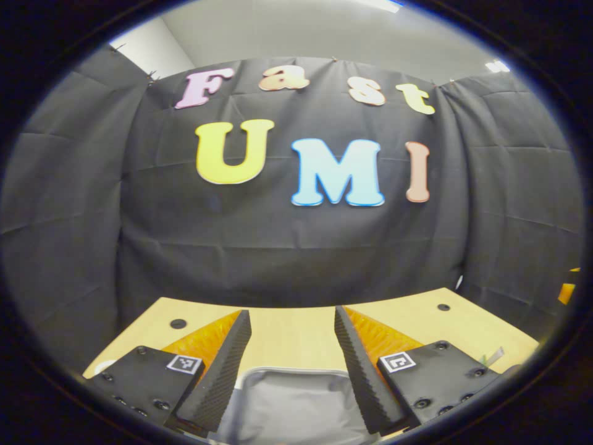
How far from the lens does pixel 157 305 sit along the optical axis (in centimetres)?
49.7

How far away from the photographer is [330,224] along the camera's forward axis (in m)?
0.826

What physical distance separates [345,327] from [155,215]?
1.011 m

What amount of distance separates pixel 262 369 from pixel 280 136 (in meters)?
0.916

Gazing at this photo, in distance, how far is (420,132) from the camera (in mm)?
821

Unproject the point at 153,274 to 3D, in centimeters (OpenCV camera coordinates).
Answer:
(-74.6, 30.3, 80.2)

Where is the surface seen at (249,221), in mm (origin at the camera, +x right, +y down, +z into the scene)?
(-197, -5, 820)

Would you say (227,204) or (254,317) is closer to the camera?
(254,317)

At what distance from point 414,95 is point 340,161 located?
79.9 cm

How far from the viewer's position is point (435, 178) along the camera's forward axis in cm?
83.8

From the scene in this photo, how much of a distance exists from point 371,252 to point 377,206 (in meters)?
0.238

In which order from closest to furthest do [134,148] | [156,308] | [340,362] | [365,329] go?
[365,329]
[340,362]
[156,308]
[134,148]

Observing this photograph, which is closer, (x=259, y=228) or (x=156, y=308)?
(x=156, y=308)

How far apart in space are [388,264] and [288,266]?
18.51 inches

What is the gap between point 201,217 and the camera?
0.815 meters

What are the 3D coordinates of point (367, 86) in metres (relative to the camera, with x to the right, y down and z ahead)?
(0.400, -0.859, 0.800)

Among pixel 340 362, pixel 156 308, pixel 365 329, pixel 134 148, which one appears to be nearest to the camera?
pixel 365 329

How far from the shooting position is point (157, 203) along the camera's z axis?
2.607ft

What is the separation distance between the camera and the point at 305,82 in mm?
797

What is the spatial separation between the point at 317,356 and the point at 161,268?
0.858m

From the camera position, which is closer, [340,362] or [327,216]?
[340,362]

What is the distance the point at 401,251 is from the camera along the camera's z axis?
2.773 ft

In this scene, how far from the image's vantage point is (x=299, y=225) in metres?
0.822
